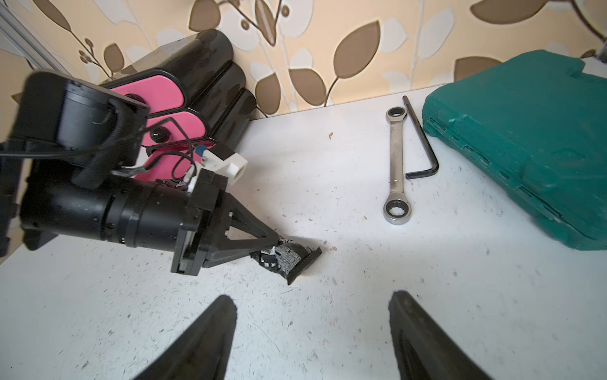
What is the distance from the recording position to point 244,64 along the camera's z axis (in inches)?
18.84

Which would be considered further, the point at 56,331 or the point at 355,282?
the point at 56,331

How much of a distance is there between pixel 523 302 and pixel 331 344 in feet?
0.57

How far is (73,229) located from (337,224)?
0.25 metres

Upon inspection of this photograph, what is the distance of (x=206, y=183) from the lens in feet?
0.65

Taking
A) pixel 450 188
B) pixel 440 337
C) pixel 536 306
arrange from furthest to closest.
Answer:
pixel 450 188, pixel 536 306, pixel 440 337

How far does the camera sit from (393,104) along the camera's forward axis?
434mm

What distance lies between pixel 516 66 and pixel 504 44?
0.365 ft

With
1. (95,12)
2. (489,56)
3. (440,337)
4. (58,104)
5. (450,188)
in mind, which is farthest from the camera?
(95,12)

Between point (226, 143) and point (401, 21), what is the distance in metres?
0.39

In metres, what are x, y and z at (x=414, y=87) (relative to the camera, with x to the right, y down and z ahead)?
(0.222, -0.192, 0.441)

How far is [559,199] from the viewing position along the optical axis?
0.19 meters

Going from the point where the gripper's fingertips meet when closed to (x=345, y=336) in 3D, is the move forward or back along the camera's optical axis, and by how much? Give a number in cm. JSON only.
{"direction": "forward", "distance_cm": 11.1}

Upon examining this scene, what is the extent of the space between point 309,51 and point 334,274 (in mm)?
393

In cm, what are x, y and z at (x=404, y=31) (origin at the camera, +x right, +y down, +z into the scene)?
(17.3, -26.0, 38.2)

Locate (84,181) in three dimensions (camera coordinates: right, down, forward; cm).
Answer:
(-16.2, -0.3, 15.3)

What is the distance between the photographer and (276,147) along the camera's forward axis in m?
0.45

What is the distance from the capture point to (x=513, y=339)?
0.17 meters

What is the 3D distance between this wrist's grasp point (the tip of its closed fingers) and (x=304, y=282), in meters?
0.16

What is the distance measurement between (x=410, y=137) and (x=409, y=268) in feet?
0.69

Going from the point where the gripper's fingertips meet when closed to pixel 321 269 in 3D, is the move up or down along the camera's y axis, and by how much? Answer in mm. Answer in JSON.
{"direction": "down", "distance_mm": 42}

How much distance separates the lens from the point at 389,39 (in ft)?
1.29

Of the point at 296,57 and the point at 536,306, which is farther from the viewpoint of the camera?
the point at 296,57

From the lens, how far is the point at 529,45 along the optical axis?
1.221ft

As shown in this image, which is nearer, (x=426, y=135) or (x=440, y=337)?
(x=440, y=337)

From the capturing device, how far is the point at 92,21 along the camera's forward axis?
18.75 inches

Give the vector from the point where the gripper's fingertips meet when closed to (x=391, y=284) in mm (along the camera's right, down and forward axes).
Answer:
(87, 46, 129)
